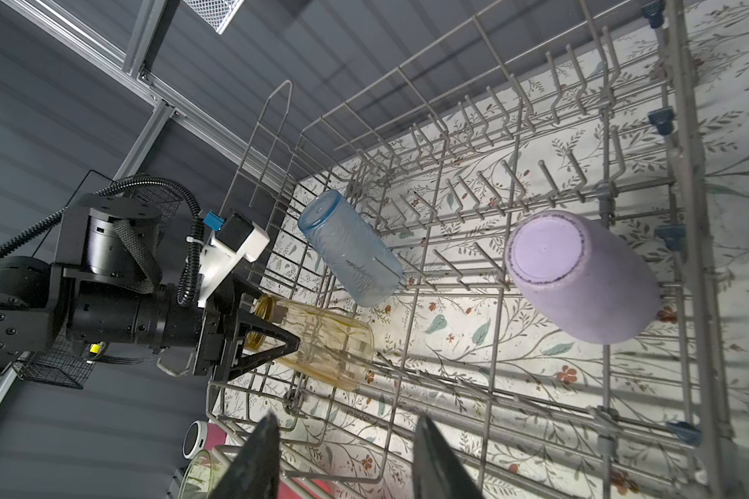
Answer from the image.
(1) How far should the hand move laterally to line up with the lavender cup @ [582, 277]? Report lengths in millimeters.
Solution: 142 mm to the right.
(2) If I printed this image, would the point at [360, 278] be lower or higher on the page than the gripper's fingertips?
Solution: Higher.
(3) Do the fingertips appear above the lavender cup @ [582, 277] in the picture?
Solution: No.
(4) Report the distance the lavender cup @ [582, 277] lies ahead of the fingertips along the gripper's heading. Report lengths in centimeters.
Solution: 10.4 cm.
